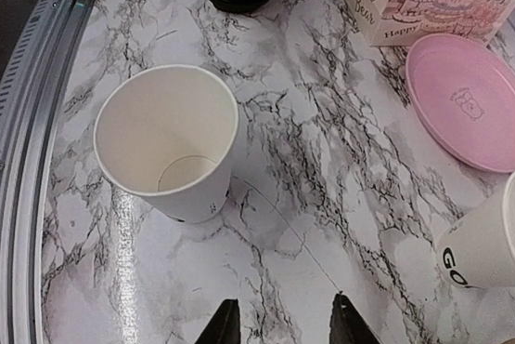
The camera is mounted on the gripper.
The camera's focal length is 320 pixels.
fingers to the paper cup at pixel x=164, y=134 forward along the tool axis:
160 mm.
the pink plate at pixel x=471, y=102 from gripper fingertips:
358 mm.
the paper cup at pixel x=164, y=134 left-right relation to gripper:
Left.
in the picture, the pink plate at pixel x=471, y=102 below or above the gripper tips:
Above.
